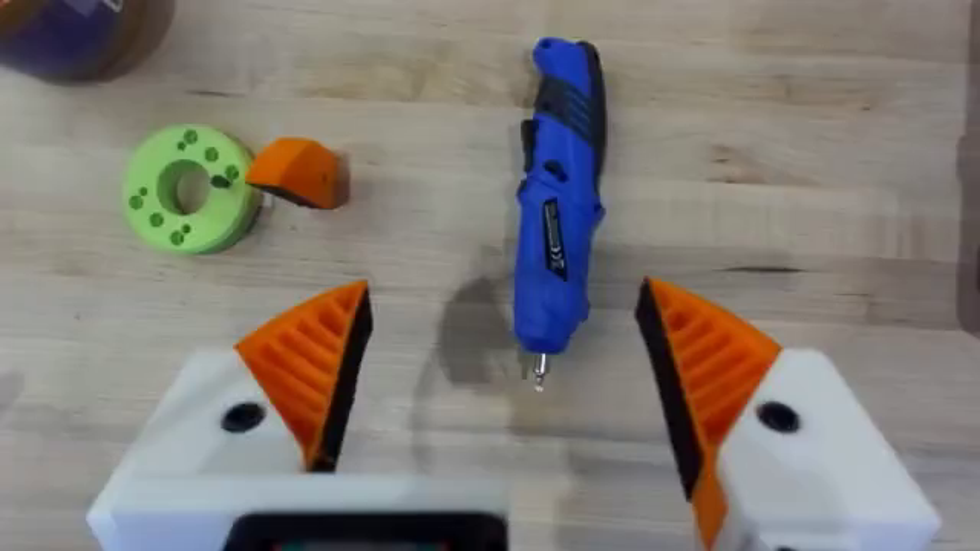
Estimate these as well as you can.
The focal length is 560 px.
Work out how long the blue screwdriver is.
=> 20.2 cm
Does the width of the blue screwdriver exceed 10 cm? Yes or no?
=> no
